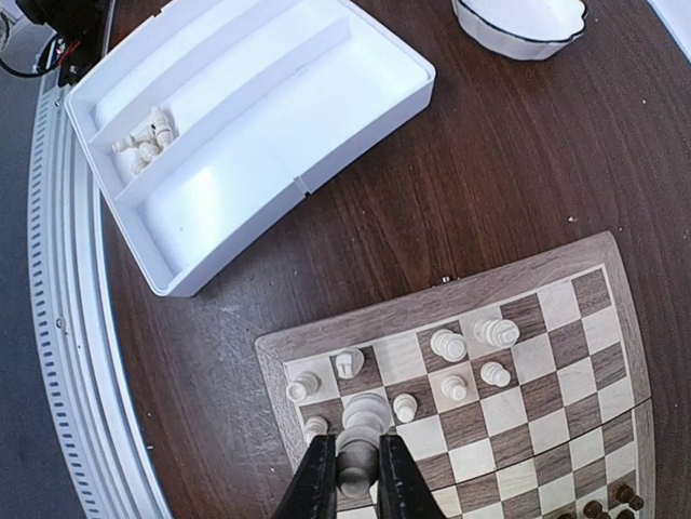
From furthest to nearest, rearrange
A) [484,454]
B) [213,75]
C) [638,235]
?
[213,75]
[638,235]
[484,454]

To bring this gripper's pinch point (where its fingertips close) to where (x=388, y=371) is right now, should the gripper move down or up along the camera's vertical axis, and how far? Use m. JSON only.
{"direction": "down", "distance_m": 0.022}

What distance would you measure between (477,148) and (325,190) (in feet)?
0.426

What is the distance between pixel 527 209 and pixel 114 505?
0.481m

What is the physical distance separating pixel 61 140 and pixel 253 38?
25.9 centimetres

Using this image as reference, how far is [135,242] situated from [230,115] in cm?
13.4

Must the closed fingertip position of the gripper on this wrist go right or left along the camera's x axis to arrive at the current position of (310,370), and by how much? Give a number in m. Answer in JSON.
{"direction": "left", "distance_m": 0.030}

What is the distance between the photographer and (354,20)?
0.273 meters

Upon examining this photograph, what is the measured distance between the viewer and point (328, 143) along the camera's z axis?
0.943 feet

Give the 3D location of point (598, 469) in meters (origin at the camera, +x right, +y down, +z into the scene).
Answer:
(0.196, 0.168, 0.210)

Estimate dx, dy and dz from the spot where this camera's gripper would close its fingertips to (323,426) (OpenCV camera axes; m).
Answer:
(-0.020, 0.060, 0.137)

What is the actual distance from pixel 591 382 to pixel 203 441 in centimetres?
31.3

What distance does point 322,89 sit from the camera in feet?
0.971

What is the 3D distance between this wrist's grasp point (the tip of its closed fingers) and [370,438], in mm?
6

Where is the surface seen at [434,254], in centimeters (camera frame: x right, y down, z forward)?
(6.3, -0.2, 27.2)

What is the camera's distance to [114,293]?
29.1 cm

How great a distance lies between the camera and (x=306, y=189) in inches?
10.78

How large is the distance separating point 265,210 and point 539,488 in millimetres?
293

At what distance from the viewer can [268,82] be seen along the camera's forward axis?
28.9 centimetres

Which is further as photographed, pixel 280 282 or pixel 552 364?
pixel 280 282

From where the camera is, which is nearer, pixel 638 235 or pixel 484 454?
pixel 484 454

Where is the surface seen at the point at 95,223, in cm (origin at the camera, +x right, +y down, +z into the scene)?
(-25.5, -3.3, 30.4)

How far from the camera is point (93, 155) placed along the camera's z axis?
273 mm

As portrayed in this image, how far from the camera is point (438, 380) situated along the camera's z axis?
0.235m

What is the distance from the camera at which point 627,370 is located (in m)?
0.220

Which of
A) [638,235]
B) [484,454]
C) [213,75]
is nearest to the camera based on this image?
[484,454]

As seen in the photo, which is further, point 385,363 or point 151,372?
point 151,372
